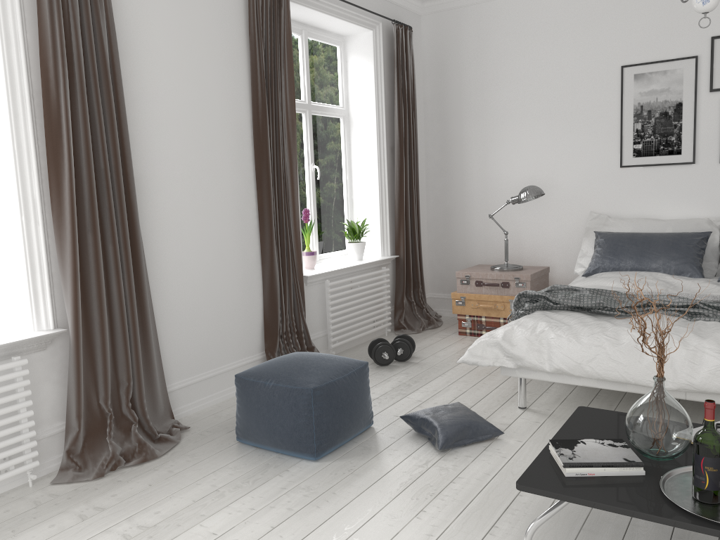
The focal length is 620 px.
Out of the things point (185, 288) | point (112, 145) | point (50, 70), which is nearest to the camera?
point (50, 70)

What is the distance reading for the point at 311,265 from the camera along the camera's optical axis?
484cm

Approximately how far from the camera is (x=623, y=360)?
3.06 metres

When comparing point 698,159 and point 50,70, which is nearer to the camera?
point 50,70

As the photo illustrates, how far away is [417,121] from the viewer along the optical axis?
594cm

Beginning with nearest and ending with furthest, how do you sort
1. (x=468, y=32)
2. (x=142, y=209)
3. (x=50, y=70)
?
1. (x=50, y=70)
2. (x=142, y=209)
3. (x=468, y=32)

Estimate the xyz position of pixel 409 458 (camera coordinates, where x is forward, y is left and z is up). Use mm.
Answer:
(2964, -236, -894)

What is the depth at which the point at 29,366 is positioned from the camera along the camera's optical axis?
2887mm

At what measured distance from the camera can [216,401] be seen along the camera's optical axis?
12.6 ft

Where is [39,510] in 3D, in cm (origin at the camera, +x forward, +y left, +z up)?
(261, 135, -101)

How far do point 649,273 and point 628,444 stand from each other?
8.22ft

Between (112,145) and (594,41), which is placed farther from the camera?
(594,41)

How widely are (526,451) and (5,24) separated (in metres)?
3.08

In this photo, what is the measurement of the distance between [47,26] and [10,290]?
124cm

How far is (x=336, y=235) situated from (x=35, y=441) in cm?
316

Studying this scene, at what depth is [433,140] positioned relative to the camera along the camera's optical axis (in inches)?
237

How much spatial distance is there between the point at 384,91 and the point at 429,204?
1.25 m

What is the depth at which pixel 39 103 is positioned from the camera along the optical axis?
9.46ft

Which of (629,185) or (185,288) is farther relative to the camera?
(629,185)

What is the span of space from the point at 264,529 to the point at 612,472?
128 centimetres

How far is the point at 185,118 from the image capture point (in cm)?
361

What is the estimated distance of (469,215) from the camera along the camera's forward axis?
5.92m

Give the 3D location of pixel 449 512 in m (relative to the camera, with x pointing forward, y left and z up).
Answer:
(2.45, -0.35, -0.95)
